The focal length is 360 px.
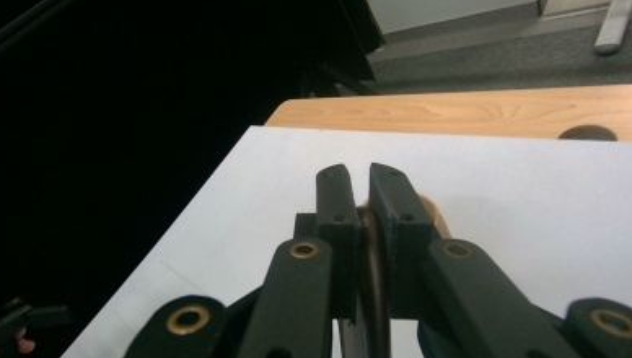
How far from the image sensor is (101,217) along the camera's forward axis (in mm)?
1098

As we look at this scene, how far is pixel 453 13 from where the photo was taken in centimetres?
166.8

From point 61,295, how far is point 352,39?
4.663ft

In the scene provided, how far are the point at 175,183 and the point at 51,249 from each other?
0.397m

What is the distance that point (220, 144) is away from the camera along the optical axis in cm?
137.3

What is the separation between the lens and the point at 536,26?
1430 mm

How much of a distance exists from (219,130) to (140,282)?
2.885ft

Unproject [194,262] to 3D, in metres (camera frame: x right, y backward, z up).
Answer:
(-0.177, -0.522, -0.123)

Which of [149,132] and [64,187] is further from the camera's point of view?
[149,132]

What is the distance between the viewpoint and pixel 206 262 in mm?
509

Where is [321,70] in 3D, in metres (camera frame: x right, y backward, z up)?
(0.027, -1.619, 0.497)

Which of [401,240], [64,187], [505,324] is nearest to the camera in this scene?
[505,324]

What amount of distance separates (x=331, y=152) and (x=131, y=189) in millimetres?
888

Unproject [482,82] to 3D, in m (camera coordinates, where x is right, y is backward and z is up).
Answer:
(0.667, -1.390, 0.388)

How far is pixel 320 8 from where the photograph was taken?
1.504 meters

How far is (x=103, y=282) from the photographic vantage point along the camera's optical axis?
1.126 meters

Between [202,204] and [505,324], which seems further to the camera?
[202,204]

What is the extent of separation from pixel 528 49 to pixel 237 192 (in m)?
1.362

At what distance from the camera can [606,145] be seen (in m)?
0.311

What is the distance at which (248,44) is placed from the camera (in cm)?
139.8

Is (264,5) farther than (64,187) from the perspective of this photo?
Yes

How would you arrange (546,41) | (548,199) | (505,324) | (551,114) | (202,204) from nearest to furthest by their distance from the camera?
(505,324), (548,199), (551,114), (202,204), (546,41)

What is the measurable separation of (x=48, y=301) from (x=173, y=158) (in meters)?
0.546
